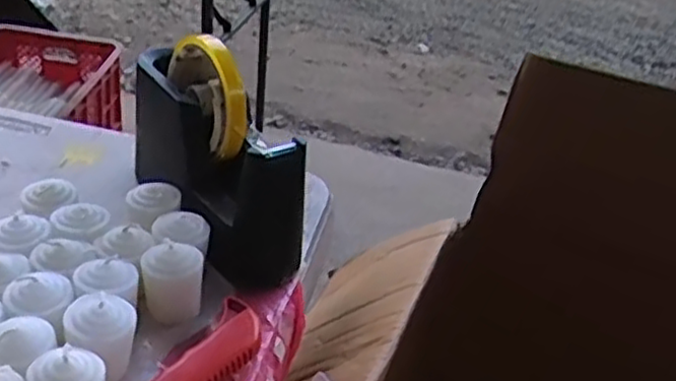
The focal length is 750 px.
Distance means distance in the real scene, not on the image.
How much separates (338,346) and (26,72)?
176.2cm

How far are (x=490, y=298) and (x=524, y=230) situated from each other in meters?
0.13

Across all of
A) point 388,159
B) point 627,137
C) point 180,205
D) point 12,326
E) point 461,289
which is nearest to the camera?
point 12,326

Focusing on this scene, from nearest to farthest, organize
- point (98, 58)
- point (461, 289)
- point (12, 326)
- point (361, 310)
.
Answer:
point (12, 326)
point (361, 310)
point (461, 289)
point (98, 58)

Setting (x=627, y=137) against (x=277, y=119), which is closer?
(x=627, y=137)

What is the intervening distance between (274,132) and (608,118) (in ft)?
6.01

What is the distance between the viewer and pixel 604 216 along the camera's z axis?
26.84 inches

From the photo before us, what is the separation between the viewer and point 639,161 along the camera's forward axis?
694 millimetres

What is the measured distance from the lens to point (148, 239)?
485 millimetres

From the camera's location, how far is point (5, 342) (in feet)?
1.26

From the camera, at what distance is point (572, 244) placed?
0.71 metres

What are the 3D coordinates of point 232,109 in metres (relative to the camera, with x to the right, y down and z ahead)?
(-0.071, -0.054, 0.503)

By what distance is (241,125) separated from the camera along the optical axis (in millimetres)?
508

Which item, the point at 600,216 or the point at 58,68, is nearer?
the point at 600,216

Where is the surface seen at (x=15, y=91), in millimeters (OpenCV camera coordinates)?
(-851, -260, 1963)

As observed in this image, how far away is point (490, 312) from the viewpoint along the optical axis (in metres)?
0.80

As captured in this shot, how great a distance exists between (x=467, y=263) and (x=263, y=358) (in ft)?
1.14

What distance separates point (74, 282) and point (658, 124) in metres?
0.49

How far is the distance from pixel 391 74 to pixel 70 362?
266.0cm

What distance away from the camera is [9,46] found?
2030 mm

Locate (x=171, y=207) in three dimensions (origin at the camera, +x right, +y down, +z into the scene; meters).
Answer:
(-0.115, 0.012, 0.511)

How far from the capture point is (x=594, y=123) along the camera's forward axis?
68.4 cm

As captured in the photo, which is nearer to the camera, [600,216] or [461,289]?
[600,216]
